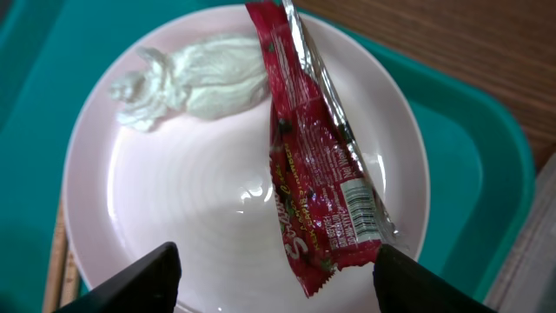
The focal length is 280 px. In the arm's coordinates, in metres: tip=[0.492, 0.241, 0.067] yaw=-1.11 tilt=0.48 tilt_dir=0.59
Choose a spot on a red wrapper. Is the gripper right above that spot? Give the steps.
Red wrapper: at (308, 191)
Where the gripper would land: (282, 230)
Error right in the image ~ 0.013 m
Error up in the image ~ 0.018 m
Image right, in the arm's axes = (cos(yaw), sin(yaw)) = (cos(-1.11), sin(-1.11)) = (0.445, -0.896)
Image up, in the arm's axes = (-sin(yaw), cos(yaw)) = (0.896, 0.445)
Move = error right * image right + error up * image up = 0.013 * (0.445, -0.896) + 0.018 * (0.896, 0.445) = (0.022, -0.004) m
Goal = tip + move = (0.492, 0.241) + (0.022, -0.004) = (0.514, 0.237) m
Distance to move = sqrt(0.022**2 + (-0.004)**2) = 0.022 m
Lined up (within 0.02 m)? 0.022 >= 0.02, so no
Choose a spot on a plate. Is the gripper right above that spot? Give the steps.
Plate: at (175, 227)
Where the gripper would land: (282, 230)
Error right in the image ~ -0.062 m
Error up in the image ~ -0.004 m
Image right, in the arm's axes = (cos(yaw), sin(yaw)) = (cos(-1.11), sin(-1.11)) = (0.445, -0.896)
Image up, in the arm's axes = (-sin(yaw), cos(yaw)) = (0.896, 0.445)
Move = error right * image right + error up * image up = -0.062 * (0.445, -0.896) + (-0.004) * (0.896, 0.445) = (-0.031, 0.054) m
Goal = tip + move = (0.492, 0.241) + (-0.031, 0.054) = (0.461, 0.295) m
Distance to move = sqrt((-0.031)**2 + 0.054**2) = 0.062 m
Lined up (within 0.02 m)? 0.062 >= 0.02, so no
